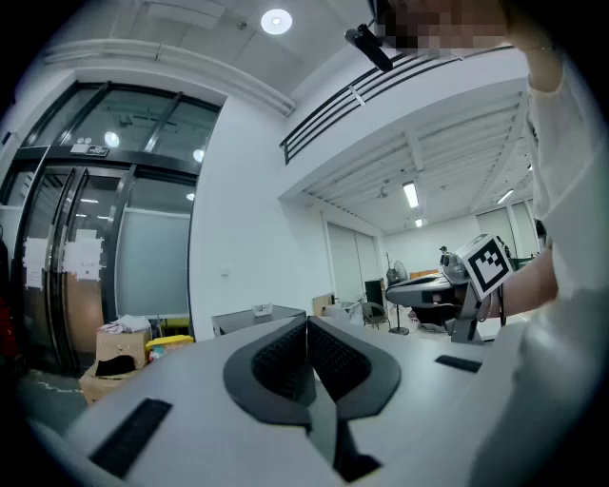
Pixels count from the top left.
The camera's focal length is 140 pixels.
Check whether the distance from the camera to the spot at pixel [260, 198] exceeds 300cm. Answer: No.
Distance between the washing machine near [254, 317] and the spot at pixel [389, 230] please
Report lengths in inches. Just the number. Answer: 231.0
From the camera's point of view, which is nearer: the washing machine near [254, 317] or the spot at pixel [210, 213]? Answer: washing machine near [254, 317]
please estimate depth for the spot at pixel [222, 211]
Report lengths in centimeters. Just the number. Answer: 158.1
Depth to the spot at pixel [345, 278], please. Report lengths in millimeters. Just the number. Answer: 3429
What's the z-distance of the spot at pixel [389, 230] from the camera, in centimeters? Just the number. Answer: 525.1
